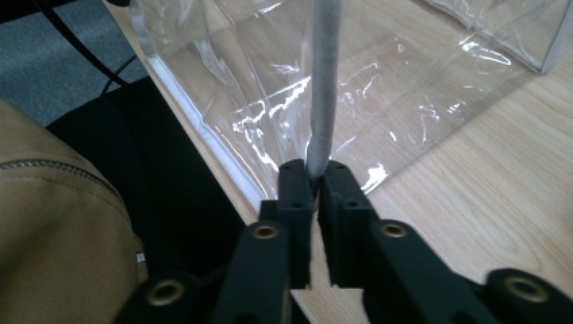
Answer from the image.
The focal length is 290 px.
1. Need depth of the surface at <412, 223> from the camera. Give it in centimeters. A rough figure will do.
17
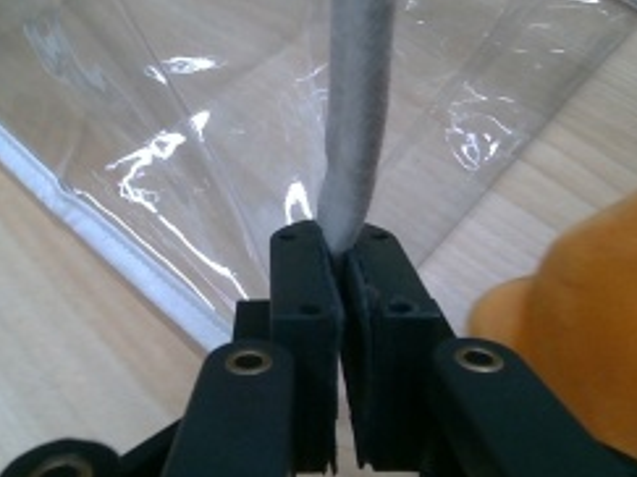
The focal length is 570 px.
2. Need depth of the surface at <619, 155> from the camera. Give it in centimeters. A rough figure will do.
22
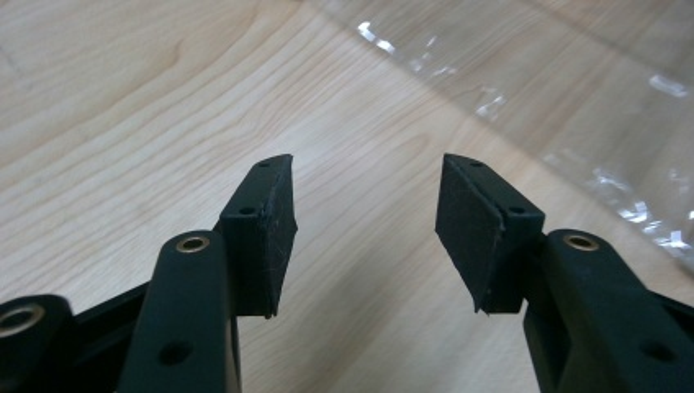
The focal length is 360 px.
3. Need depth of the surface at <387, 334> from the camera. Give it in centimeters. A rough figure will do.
13
